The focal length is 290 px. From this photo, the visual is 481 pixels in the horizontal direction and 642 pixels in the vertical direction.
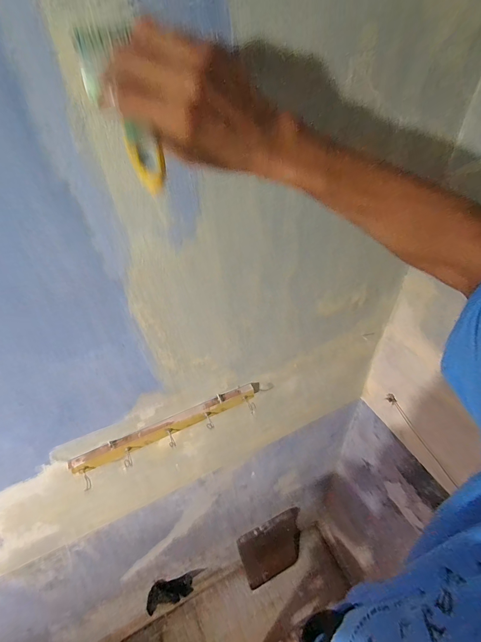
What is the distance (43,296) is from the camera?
0.373 metres

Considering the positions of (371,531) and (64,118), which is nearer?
(64,118)

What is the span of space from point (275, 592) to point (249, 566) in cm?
19.1

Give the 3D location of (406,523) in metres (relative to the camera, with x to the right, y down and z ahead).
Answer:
(0.576, 0.704, 1.011)

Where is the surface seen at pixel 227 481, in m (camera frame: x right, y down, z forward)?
(-0.043, 0.516, 0.936)

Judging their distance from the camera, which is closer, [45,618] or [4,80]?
[4,80]

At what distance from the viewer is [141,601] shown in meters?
1.475

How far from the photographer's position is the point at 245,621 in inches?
62.80

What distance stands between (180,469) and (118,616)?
1.352 meters

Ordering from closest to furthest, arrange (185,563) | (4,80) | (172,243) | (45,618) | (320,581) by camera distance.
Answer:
(4,80) < (172,243) < (45,618) < (185,563) < (320,581)

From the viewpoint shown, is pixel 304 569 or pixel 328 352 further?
pixel 304 569

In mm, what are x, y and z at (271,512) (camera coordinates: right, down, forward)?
(145, 900, 1366)

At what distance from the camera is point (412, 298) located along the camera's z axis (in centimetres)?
69.6

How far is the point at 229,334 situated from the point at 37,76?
409mm

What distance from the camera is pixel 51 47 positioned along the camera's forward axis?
0.252 meters

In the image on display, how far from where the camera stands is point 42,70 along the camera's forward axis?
0.258 meters

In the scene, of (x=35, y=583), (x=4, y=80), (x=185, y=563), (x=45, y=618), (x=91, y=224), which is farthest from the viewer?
(x=185, y=563)

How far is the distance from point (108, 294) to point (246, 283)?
0.217 m

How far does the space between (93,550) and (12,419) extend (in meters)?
0.627

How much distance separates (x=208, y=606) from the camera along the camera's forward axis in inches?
64.73

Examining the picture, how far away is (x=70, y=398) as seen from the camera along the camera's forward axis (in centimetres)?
47.9

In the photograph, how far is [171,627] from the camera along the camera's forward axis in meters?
1.597

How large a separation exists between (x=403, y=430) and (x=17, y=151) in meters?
1.027
